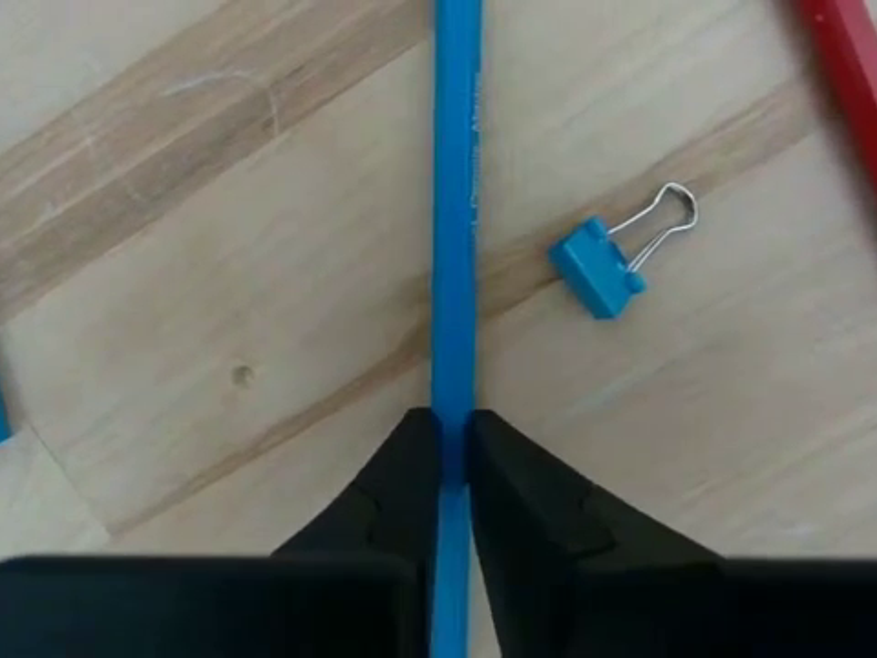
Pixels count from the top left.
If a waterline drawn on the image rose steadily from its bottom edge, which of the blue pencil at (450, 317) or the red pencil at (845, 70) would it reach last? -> the red pencil
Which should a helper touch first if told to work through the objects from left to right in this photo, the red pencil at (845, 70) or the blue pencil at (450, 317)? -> the blue pencil
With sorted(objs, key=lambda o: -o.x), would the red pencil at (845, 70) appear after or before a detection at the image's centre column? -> before
